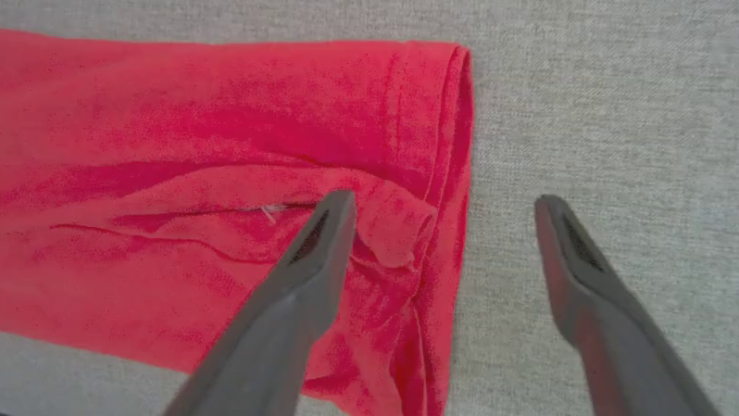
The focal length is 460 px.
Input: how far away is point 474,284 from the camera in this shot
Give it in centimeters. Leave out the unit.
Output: 15.3
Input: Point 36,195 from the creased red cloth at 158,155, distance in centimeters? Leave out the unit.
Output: 6.2
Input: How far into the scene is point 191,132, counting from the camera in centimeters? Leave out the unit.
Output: 16.4
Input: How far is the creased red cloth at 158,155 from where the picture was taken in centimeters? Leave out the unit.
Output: 16.9
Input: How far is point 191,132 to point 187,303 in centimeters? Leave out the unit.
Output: 6.6
